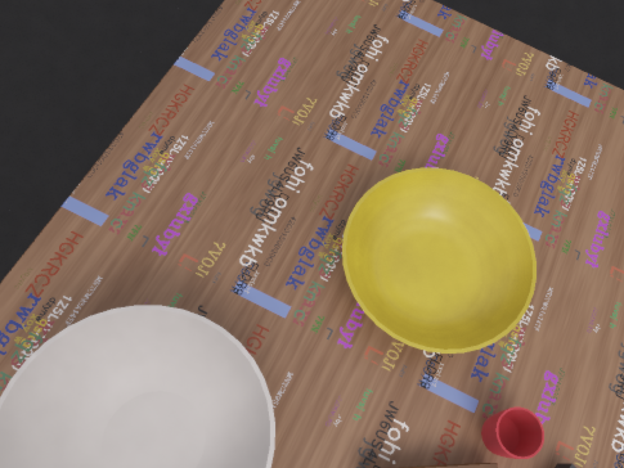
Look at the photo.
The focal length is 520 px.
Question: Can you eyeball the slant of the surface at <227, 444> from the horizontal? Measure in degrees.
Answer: around 36°

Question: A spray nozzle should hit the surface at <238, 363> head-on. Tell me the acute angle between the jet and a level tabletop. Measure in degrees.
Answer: around 25°

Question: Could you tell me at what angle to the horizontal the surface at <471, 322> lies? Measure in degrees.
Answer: around 41°

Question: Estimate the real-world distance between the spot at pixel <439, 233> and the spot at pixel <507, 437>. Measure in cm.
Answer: around 17 centimeters

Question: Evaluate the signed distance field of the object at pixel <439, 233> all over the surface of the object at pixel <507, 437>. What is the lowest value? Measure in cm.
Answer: around 5 centimeters

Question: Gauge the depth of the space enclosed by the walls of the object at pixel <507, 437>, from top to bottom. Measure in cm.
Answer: around 3 centimeters

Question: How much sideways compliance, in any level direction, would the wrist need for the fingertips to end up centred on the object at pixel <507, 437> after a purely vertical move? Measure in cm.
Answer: around 16 centimeters

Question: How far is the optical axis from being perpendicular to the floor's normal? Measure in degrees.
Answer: around 66°

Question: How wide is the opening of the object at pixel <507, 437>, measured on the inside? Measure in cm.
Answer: around 3 centimeters

